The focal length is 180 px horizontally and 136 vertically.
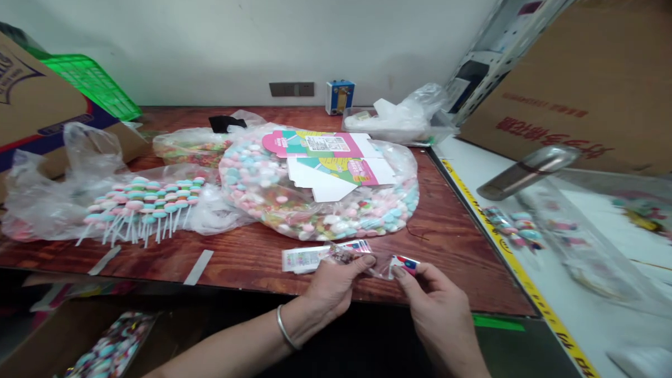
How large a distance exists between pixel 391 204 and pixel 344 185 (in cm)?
12.8

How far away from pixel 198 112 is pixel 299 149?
0.94m

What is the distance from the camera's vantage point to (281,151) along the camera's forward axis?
41.6 centimetres

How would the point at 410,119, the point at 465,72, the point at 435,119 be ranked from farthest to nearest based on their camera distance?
1. the point at 465,72
2. the point at 435,119
3. the point at 410,119

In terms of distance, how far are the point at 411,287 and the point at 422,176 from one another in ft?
1.49

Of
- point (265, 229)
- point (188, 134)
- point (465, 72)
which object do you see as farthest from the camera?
point (465, 72)

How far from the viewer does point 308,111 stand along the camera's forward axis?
0.99m

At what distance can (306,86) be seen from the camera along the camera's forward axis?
94.6 cm

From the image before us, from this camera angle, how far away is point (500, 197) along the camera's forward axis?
1.794 ft

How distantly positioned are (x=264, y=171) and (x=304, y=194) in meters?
0.12

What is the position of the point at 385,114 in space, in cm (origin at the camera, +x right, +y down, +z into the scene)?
(17.7, -36.5, 67.2)

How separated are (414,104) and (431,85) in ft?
0.30

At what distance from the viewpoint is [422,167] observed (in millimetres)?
639

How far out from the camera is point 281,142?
439 mm

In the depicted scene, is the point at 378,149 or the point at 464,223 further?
the point at 378,149

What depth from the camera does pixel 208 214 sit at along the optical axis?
0.39 metres

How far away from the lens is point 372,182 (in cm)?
44.8

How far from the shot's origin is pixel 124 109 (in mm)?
707

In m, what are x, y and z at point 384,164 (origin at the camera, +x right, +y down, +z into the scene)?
(0.128, -0.088, 0.501)

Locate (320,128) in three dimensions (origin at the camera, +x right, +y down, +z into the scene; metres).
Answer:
(-0.078, -0.384, 0.825)

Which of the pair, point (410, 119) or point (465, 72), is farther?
point (465, 72)

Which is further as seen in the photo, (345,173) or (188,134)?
(188,134)

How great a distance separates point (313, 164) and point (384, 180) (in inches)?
7.37
